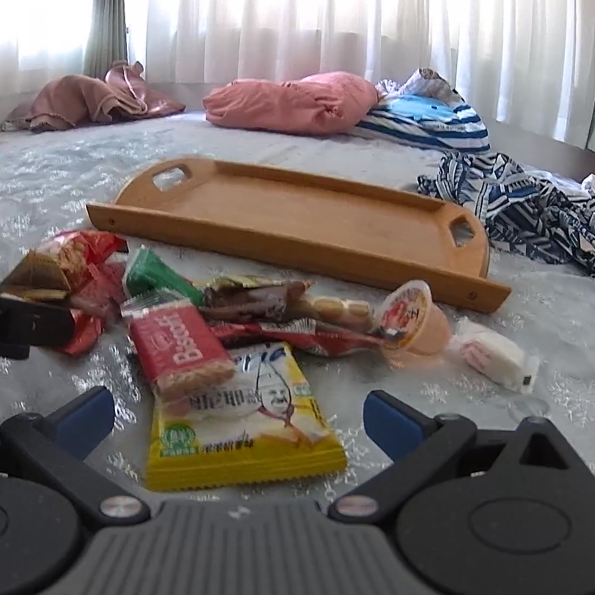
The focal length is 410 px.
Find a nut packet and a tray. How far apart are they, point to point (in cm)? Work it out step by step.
Nut packet: pixel (259, 426), depth ≈ 15.4 cm
Tray: pixel (361, 233), depth ≈ 38.3 cm
Gap in the image plane ≈ 15.8 cm
Depth gap = 38.3 - 15.4 = 22.9 cm
Total distance = sqrt(gap in the image plane^2 + depth gap^2) = sqrt(15.8^2 + 22.9^2) = 27.8 cm
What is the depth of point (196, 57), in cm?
162.5
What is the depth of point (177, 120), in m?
1.301
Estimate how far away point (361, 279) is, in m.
0.303
